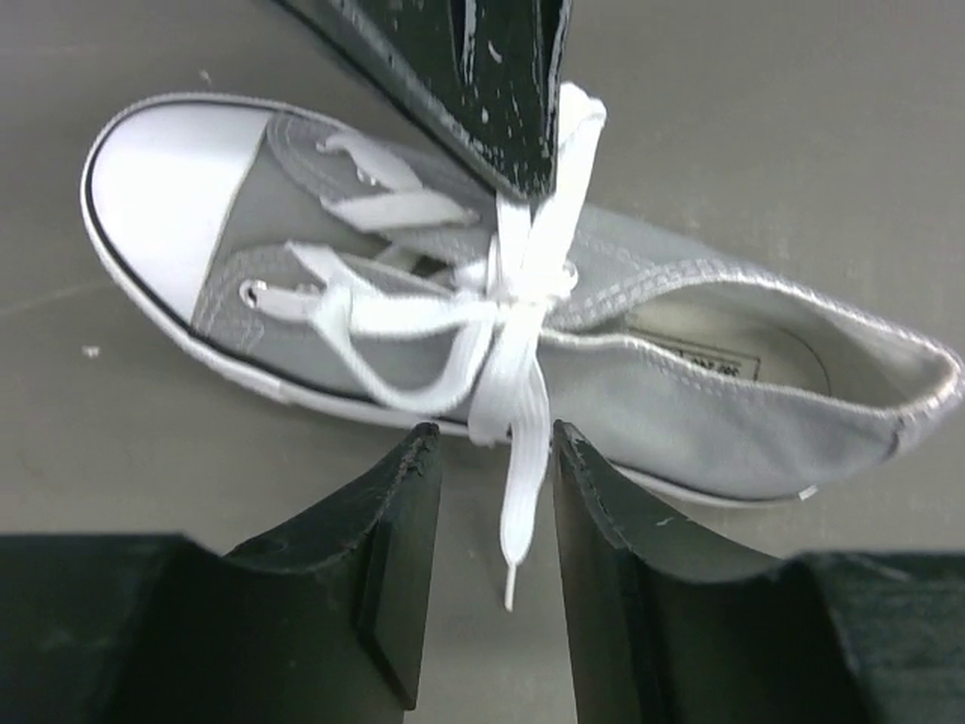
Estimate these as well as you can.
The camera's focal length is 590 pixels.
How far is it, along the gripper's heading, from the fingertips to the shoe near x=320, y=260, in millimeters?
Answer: Looks like 46 mm.
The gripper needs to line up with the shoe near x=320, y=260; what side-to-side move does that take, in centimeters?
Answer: It comes to 4.9 cm to the left.
